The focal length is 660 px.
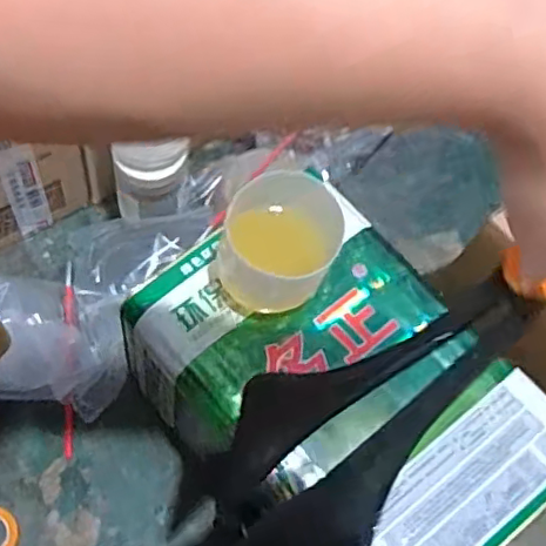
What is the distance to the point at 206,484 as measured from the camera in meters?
0.717

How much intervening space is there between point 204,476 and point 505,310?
1.575 ft

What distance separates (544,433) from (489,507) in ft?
0.263

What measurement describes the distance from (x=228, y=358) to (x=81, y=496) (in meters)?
0.293

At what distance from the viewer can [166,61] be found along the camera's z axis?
8.27 inches

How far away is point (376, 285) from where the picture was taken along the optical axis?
59.9 centimetres

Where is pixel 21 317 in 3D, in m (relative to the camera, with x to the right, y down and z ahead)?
(-0.284, 0.048, 0.716)

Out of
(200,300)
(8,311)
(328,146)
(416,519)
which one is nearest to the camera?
(416,519)

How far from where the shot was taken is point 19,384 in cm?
69.0

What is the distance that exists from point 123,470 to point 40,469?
0.100m

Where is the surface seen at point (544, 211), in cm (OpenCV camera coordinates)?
(8.9, -1.8, 24.9)

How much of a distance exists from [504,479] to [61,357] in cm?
45.5

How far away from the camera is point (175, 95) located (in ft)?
0.711

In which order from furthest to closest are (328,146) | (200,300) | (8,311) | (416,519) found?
1. (328,146)
2. (8,311)
3. (200,300)
4. (416,519)

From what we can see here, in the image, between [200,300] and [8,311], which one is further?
[8,311]

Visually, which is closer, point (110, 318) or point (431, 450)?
point (431, 450)

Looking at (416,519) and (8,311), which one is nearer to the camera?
(416,519)

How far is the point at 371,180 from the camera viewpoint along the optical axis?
0.951 metres

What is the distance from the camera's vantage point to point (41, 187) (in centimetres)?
78.4

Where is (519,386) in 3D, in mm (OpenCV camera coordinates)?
(199, 97, 583)

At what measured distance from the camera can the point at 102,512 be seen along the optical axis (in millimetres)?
704

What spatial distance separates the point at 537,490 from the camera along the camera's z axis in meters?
0.538

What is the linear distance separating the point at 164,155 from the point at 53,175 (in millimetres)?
148
